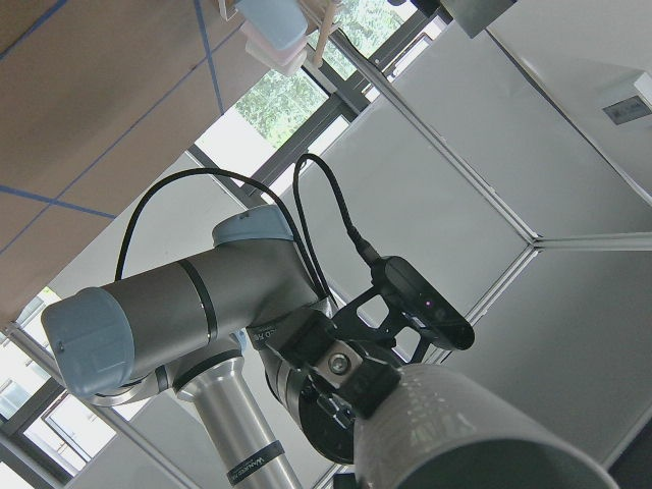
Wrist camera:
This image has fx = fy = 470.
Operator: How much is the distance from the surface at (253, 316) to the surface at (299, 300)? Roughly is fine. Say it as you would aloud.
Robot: Four centimetres.
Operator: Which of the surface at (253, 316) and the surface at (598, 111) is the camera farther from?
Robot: The surface at (598, 111).
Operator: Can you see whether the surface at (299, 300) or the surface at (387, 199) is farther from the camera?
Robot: The surface at (387, 199).
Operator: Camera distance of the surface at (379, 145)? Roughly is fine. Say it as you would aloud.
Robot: Two hundred seventy-one centimetres.
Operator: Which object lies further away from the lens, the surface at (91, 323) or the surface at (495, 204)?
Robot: The surface at (495, 204).
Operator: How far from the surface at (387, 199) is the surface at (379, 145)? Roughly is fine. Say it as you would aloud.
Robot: Thirty-one centimetres.
